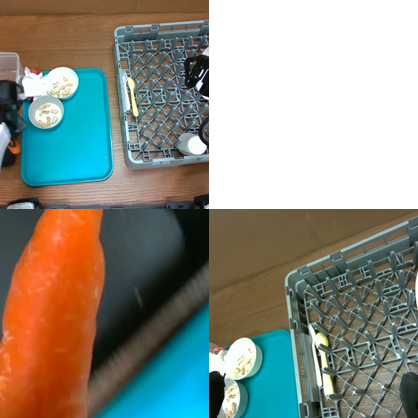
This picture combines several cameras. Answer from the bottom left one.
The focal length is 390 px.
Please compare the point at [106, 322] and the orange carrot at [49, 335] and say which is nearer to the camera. The orange carrot at [49, 335], it seems.
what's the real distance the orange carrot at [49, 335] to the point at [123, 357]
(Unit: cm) Roughly 12.1cm.
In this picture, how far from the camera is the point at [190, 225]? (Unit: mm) It's 192mm away.
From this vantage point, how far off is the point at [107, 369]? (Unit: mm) It's about 200mm away.
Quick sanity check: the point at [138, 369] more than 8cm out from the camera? Yes
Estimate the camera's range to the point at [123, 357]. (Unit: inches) Estimated at 7.8in.
